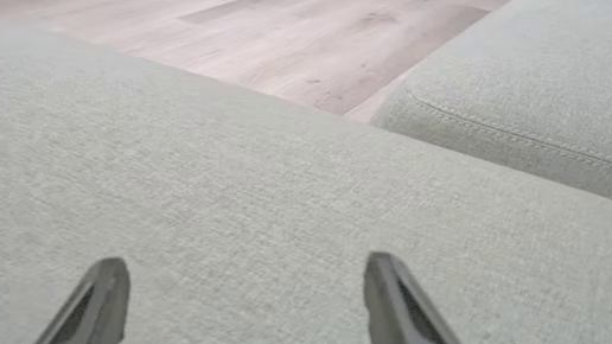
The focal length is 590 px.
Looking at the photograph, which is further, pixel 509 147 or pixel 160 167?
pixel 509 147

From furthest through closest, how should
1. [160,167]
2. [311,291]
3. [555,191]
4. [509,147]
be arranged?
[509,147], [555,191], [160,167], [311,291]

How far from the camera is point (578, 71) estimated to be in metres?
0.582

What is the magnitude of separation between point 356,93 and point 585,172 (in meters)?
0.974

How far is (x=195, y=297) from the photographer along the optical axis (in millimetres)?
214

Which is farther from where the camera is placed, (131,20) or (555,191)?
(131,20)

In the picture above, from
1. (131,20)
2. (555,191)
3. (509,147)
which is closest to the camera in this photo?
(555,191)

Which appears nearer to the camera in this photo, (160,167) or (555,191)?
(160,167)

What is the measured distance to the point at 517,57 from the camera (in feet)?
1.999

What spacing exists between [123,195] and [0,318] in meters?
0.089

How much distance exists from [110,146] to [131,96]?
8.2 cm

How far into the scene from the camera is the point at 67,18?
1.729m

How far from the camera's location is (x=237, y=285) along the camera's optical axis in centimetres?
22.2

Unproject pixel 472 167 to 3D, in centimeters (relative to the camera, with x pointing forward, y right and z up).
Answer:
(36.4, 9.8, 0.2)

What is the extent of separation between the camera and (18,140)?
307 mm

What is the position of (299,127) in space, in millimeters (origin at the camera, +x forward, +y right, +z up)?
(382, -5, 28)

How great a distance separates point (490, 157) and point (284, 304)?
35.4 centimetres

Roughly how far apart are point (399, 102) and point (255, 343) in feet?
1.374

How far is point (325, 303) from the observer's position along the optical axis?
0.718ft

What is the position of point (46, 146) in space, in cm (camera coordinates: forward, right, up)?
(30.3, -13.9, 1.4)

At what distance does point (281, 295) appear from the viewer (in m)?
0.220

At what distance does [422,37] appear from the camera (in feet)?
6.203

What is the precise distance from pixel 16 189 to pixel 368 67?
1.409 m
